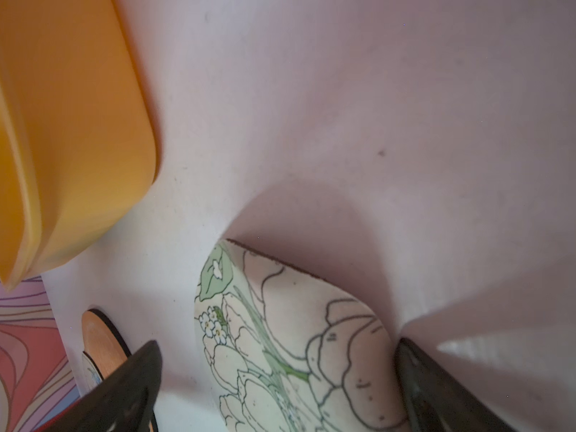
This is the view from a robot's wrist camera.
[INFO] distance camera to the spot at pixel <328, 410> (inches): 3.9
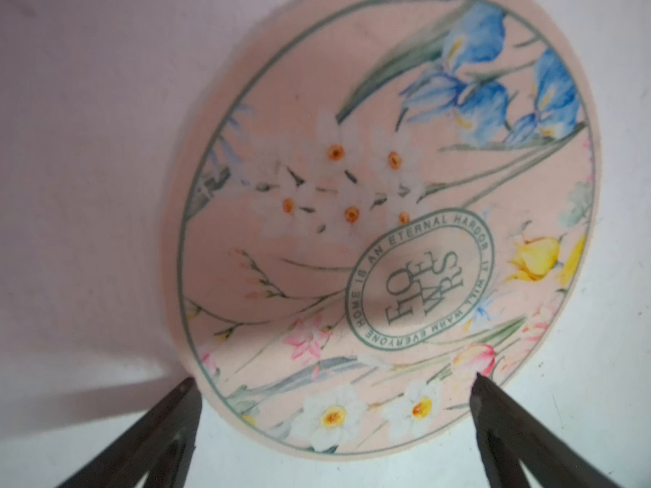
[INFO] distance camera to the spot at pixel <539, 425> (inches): 2.8
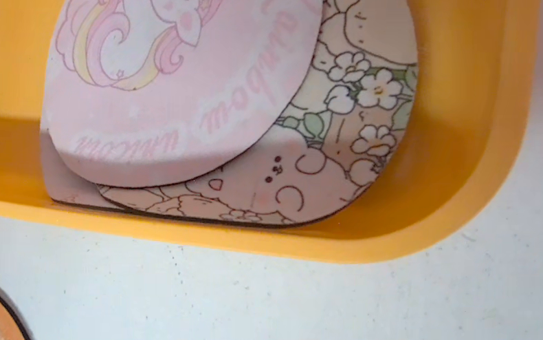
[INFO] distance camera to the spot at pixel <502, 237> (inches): 9.5
